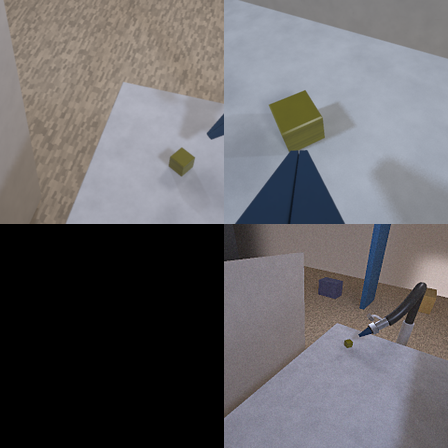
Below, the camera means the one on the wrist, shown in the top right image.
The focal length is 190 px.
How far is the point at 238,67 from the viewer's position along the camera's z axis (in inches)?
10.65

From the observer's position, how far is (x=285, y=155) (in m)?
0.189

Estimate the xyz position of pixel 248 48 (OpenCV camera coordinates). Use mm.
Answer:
(-139, -101, 298)

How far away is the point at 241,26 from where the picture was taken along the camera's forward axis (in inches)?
13.29

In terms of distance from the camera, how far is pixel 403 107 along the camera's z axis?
0.736 ft

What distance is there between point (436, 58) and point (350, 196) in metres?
0.217

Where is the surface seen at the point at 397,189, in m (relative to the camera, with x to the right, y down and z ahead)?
(0.052, 0.066, 0.171)

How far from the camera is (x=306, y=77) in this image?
0.256 meters

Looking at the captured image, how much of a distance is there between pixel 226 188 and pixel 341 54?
21.8 cm

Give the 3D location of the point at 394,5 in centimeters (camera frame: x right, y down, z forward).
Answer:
(16.2, -30.0, 56.7)

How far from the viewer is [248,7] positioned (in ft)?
1.259

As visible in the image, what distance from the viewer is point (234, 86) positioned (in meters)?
0.248

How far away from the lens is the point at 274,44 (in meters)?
0.302

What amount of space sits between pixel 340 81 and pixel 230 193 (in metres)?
0.172

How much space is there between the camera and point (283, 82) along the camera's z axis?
25.1cm
